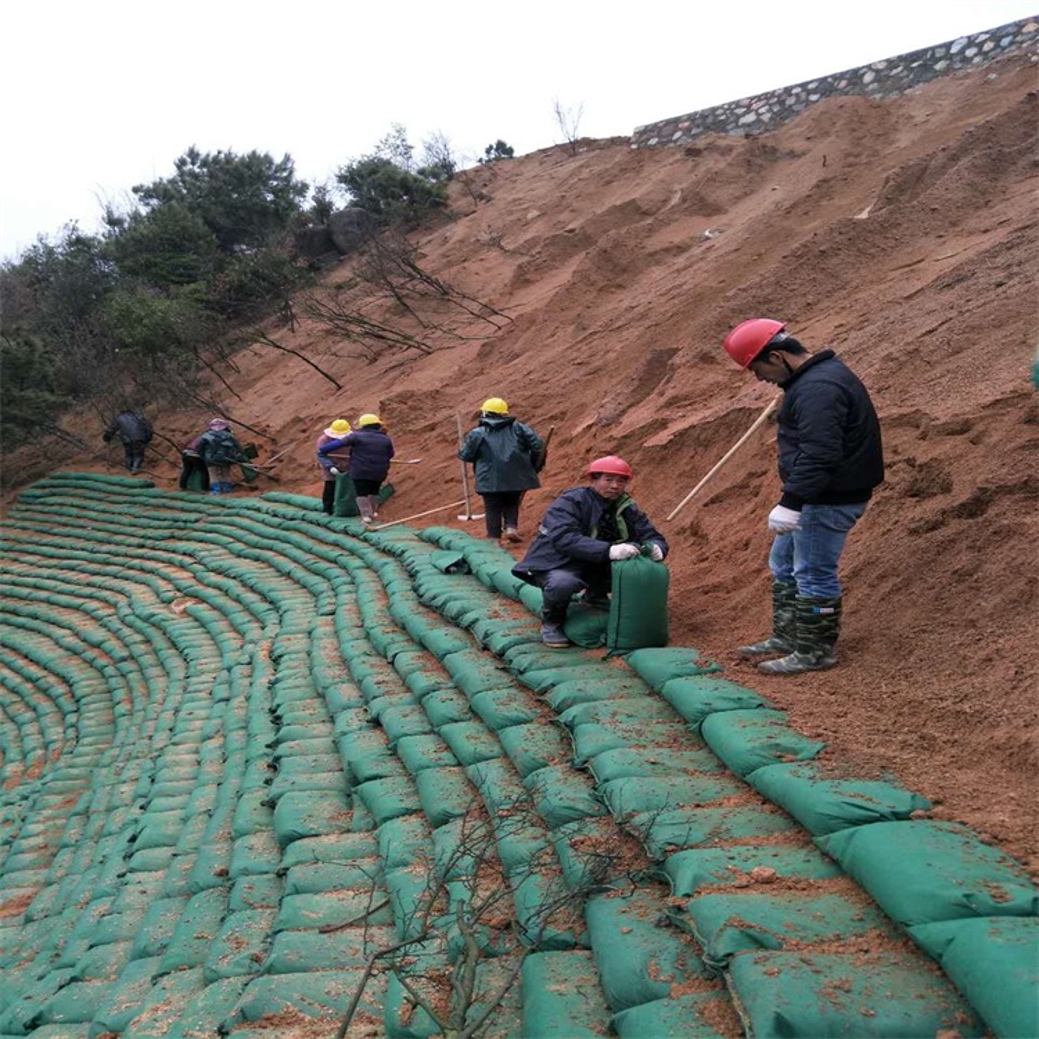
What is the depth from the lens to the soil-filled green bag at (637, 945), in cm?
203.1
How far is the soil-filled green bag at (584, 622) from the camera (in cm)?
395.7
